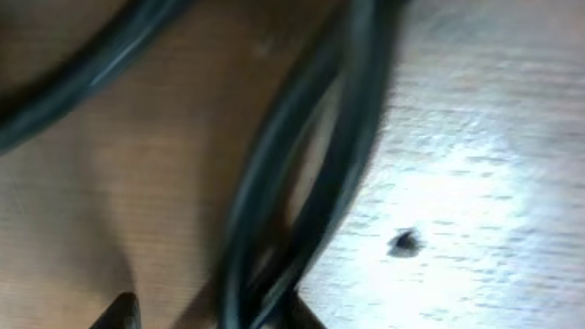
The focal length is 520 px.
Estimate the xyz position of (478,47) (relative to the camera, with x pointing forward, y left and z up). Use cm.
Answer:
(7.0, -2.3, 1.5)

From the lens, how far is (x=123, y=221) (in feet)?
0.280

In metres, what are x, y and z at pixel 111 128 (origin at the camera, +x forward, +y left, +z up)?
(0.075, 0.027, 0.005)

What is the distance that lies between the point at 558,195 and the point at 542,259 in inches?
0.52

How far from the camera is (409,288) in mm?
95

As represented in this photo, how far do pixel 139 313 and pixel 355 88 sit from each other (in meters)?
0.061

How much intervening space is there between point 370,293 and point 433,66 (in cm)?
4.4

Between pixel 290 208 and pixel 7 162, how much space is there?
0.046m

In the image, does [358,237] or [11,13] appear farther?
[358,237]

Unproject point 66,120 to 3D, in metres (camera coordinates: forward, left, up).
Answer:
(0.074, 0.034, 0.007)

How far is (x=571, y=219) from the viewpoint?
3.43 inches

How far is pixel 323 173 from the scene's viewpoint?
80 millimetres

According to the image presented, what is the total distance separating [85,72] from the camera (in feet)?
0.224

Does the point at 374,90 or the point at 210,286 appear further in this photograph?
the point at 210,286

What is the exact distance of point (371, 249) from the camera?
9.0cm

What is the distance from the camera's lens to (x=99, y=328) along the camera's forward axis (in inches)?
2.98

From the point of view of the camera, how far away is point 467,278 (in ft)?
0.309

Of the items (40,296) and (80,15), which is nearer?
(80,15)

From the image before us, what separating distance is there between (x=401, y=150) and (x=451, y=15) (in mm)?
21

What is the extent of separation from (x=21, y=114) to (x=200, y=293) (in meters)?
0.046

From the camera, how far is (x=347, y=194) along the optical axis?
8.2 cm
